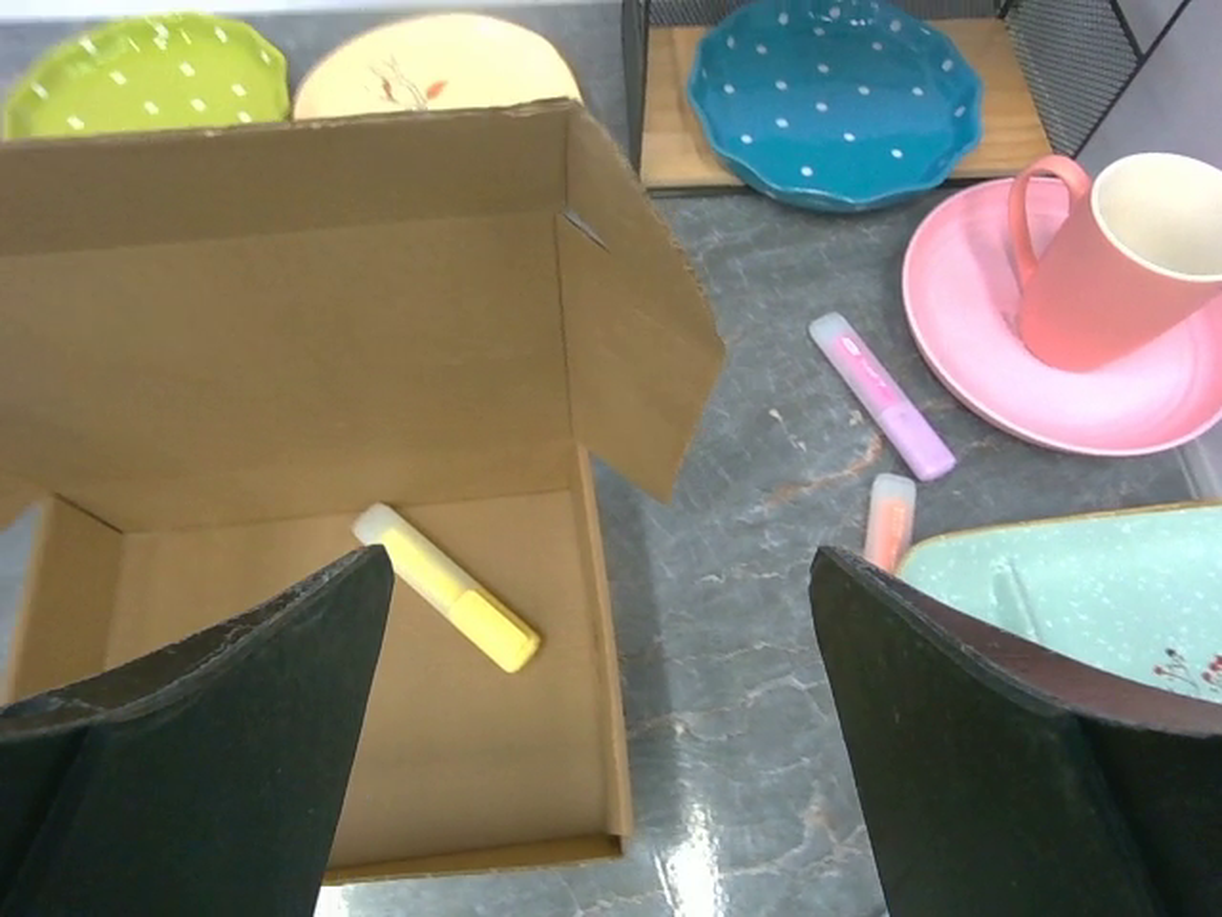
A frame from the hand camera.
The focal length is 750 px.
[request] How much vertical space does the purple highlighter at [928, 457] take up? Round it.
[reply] Its top is 2 centimetres up.
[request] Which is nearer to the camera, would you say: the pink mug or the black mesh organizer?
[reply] The pink mug is nearer the lens.
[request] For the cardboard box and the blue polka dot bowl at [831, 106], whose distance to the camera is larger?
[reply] The blue polka dot bowl is further away.
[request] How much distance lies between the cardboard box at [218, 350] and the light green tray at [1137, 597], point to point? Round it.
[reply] roughly 44 centimetres
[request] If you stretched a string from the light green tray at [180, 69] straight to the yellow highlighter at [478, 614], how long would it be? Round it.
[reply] 47 centimetres
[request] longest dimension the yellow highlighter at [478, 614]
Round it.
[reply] Probably 12 centimetres.
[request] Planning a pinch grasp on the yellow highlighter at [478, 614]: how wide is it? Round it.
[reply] The yellow highlighter at [478, 614]: about 2 centimetres.
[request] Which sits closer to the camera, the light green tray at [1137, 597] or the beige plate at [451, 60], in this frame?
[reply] the light green tray
